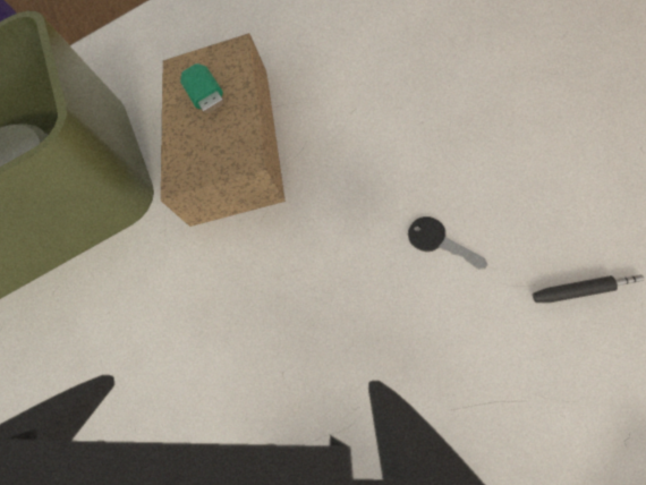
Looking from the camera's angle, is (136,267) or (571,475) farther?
(136,267)

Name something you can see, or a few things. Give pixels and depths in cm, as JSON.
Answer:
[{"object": "key", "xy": [438, 239], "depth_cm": 24.2}, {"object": "bin", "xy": [53, 178], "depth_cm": 24.2}, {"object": "box", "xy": [221, 141], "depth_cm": 26.3}, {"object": "plug", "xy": [583, 288], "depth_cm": 21.0}]

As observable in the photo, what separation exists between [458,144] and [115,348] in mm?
249

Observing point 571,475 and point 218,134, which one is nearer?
point 571,475

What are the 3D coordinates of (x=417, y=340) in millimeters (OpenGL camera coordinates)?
(50, -52, -225)

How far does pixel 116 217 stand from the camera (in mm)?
287

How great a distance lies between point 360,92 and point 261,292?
0.160 meters

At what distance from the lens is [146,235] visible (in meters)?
0.293

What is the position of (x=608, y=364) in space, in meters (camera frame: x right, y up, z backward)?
(0.135, -0.058, -0.201)

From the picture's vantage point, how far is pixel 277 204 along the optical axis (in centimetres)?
28.0

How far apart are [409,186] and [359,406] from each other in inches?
5.19

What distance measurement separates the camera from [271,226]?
0.274 meters

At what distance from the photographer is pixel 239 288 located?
0.855ft

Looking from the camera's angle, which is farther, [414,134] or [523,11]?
[523,11]

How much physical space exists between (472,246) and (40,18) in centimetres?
31.3

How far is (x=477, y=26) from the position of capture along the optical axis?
0.304 meters

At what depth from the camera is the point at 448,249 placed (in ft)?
0.783

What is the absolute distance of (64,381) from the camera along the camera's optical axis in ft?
0.858
